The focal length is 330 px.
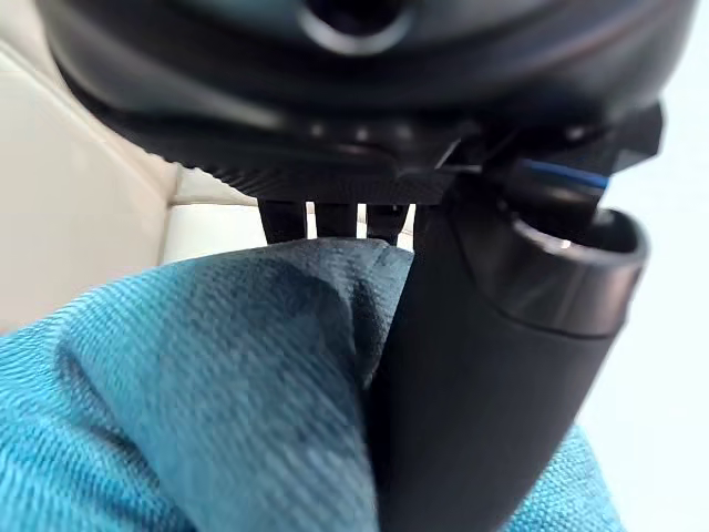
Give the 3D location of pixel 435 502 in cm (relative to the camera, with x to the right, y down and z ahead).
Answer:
(1.2, 4.0, 6.1)

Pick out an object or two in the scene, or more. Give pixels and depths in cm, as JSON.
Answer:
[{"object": "cushion", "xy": [222, 377], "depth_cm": 5.9}]

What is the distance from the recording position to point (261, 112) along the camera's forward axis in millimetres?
49

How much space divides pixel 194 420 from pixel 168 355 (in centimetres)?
1.4

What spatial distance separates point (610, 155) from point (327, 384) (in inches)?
2.36

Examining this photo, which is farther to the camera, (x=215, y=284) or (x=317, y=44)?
(x=215, y=284)

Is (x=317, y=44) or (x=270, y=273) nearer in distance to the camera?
(x=317, y=44)

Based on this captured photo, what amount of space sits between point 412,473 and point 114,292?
7.2 cm

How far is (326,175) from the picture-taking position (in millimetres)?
65

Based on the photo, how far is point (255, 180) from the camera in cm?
6.9

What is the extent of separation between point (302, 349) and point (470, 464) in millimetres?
36

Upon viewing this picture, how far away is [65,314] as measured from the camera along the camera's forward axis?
0.072 m

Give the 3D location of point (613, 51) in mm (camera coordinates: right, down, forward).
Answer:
(31, -30, 41)

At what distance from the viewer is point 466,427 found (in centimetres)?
5.5

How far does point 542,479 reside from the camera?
0.075 meters

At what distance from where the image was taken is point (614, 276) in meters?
0.045

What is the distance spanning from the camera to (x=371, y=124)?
0.049 metres
